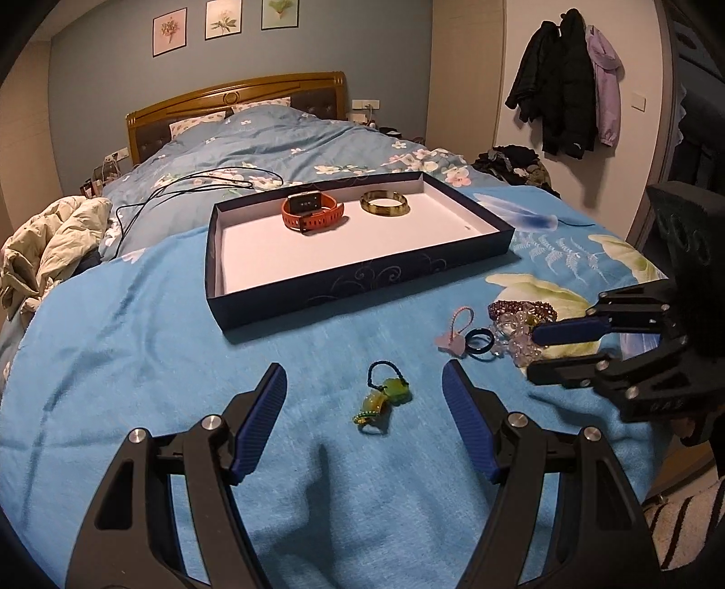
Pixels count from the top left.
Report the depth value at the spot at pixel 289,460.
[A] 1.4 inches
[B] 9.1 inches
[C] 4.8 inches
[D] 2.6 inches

C

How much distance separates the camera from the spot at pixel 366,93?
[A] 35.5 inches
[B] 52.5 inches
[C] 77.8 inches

C

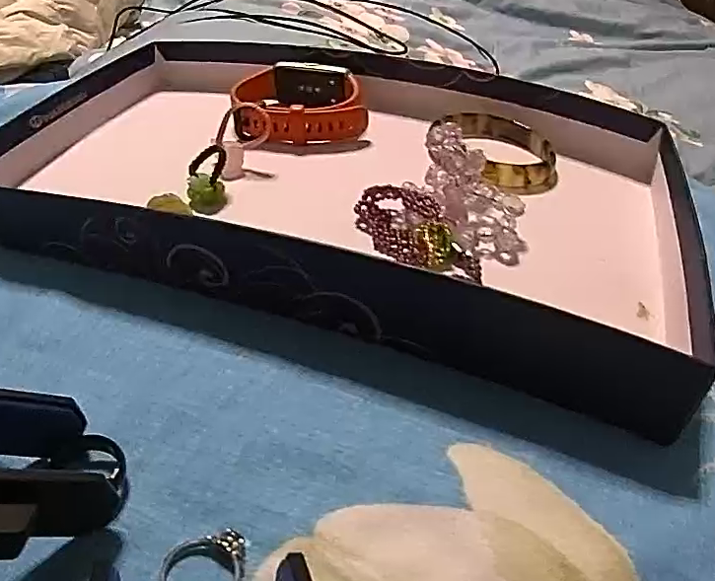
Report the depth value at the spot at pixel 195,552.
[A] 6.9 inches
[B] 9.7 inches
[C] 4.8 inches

C

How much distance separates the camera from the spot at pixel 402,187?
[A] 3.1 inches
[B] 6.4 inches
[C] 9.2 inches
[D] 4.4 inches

C

